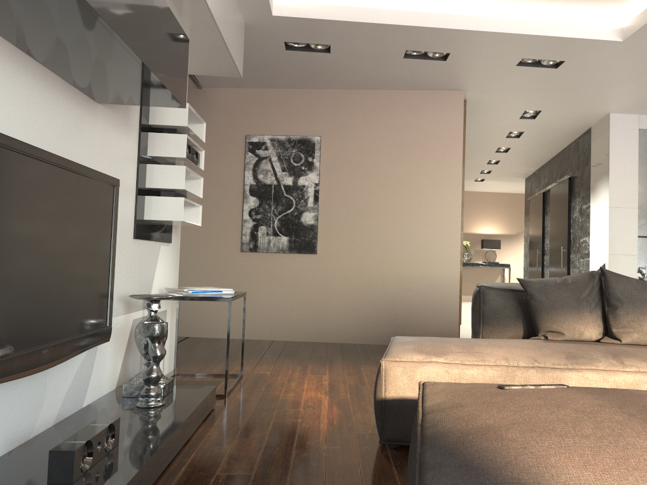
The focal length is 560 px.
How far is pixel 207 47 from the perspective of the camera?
359 centimetres

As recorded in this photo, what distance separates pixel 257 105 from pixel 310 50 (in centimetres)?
123

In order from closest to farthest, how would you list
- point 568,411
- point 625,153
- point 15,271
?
point 568,411, point 15,271, point 625,153

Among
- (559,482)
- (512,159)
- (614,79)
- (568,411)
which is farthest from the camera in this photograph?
(512,159)

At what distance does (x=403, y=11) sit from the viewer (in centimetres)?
397

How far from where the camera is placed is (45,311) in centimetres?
194

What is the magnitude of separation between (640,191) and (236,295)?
15.3 feet

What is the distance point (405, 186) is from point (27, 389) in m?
3.92

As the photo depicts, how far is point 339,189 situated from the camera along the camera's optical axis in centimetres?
552

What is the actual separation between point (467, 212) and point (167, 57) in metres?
10.8

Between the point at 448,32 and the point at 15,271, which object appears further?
the point at 448,32

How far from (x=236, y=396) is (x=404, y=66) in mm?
3086

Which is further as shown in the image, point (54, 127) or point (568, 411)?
point (54, 127)

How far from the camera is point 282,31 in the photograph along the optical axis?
13.9 feet

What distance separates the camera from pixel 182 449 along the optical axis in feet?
7.75

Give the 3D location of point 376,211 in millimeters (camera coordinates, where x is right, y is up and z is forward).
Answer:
(525, 305, 5450)

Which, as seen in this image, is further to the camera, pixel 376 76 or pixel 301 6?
pixel 376 76

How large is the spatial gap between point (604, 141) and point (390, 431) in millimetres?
4963

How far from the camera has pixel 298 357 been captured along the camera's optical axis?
15.1ft

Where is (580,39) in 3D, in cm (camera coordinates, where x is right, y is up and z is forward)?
(191, 152, 398)

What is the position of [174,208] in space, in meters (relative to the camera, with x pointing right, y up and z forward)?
(-0.83, 0.19, 3.27)

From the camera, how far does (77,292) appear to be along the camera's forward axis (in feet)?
7.13

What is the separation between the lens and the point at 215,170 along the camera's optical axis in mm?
5744
